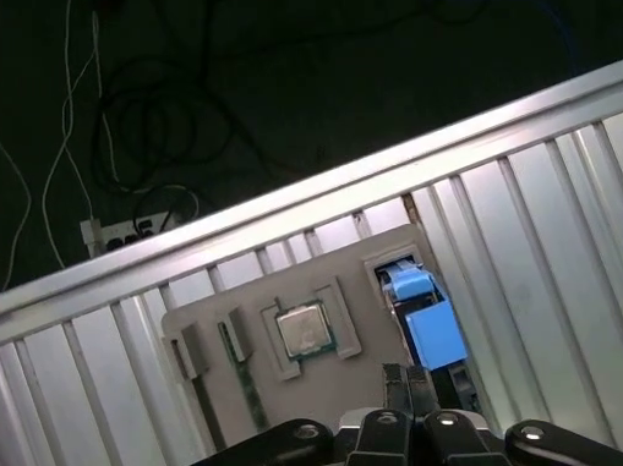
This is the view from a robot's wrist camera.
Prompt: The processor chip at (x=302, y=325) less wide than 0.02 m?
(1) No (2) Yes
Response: 1

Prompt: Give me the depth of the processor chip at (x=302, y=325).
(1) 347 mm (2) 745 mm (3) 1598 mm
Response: 1

